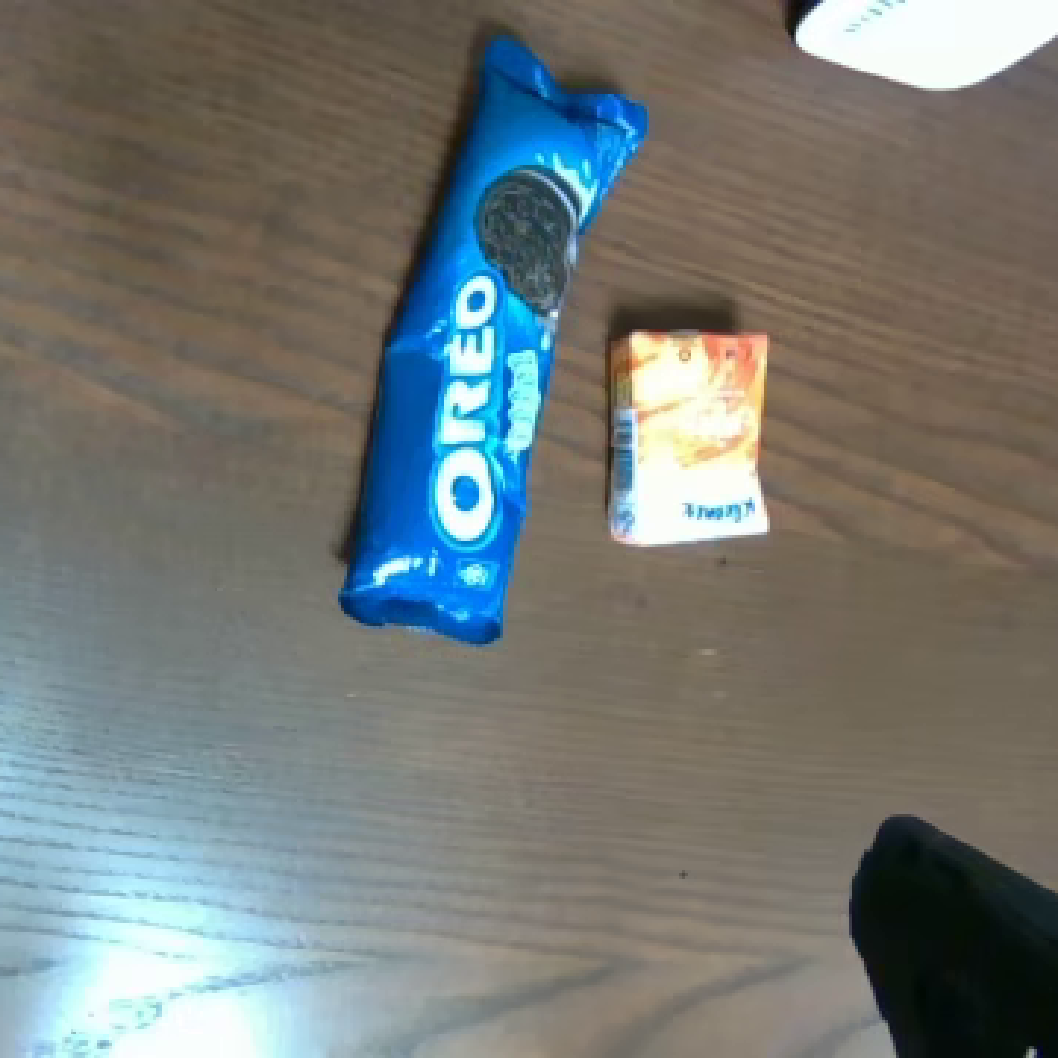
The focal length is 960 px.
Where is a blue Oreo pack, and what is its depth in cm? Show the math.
Pixel: (551, 145)
Endpoints: (403, 624), (560, 88)
Size in the image = √((560 - 403)² + (624 - 88)²) = 559 px
Real size ≈ 18.7 cm
Distance = focal length × real size / size in the image = 960 × 18.7 / 559 = 32.1 cm
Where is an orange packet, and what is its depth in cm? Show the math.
Pixel: (689, 377)
Endpoints: (689, 333), (689, 539)
Size in the image = 539 - 333 = 206 px
Real size ≈ 7.2 cm
Distance = focal length × real size / size in the image = 960 × 7.2 / 206 = 33.6 cm
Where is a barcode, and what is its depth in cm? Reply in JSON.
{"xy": [621, 412], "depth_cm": 33.8}
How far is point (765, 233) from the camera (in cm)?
36.9
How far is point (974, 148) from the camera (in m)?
0.394
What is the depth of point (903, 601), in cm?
40.3
